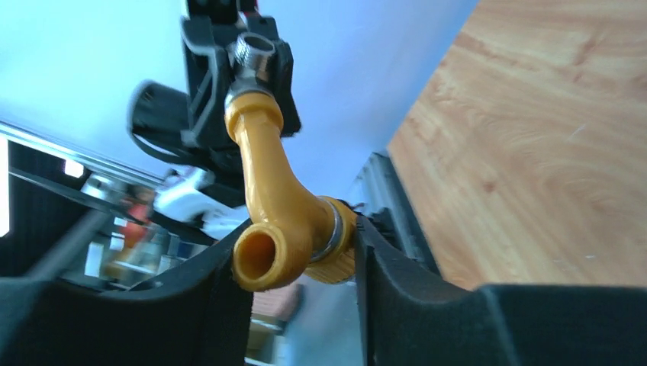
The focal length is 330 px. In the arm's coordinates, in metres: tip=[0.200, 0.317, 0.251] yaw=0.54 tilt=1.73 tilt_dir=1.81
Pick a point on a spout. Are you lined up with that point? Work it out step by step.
Spout: at (275, 194)
Spot straight below the gripper: right of the picture
Error right in the picture ≈ 0.021 m, after correcting for the viewing angle (in raw pixels, the point is left of the landing spot)
Error up in the picture ≈ -0.021 m
Picture right, in the arm's axes = (cos(yaw), sin(yaw)) = (cos(0.54), sin(0.54)) = (0.858, 0.514)
Picture up, in the arm's axes = (-sin(yaw), cos(yaw)) = (-0.514, 0.858)
Move = error right × picture right + error up × picture up = 0.021 × (0.858, 0.514) + (-0.021) × (-0.514, 0.858) = (0.029, -0.007) m
Goal = tip + move = (0.200, 0.317) + (0.029, -0.007) = (0.229, 0.310) m
Length of the move = √(0.029² + (-0.007)²) = 0.030 m
Lined up (within 0.02 m)? 0.030 ≥ 0.02, so no
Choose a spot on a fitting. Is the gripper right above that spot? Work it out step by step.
Fitting: at (254, 52)
Spot straight below the gripper: right of the picture
Error right in the picture ≈ 0.047 m, after correcting for the viewing angle (in raw pixels, the point is left of the landing spot)
Error up in the picture ≈ 0.045 m
Picture right, in the arm's axes = (cos(yaw), sin(yaw)) = (cos(0.54), sin(0.54)) = (0.858, 0.514)
Picture up, in the arm's axes = (-sin(yaw), cos(yaw)) = (-0.514, 0.858)
Move = error right × picture right + error up × picture up = 0.047 × (0.858, 0.514) + 0.045 × (-0.514, 0.858) = (0.017, 0.063) m
Goal = tip + move = (0.200, 0.317) + (0.017, 0.063) = (0.217, 0.380) m
Length of the move = √(0.017² + 0.063²) = 0.065 m
Lined up (within 0.02 m)? 0.065 ≥ 0.02, so no
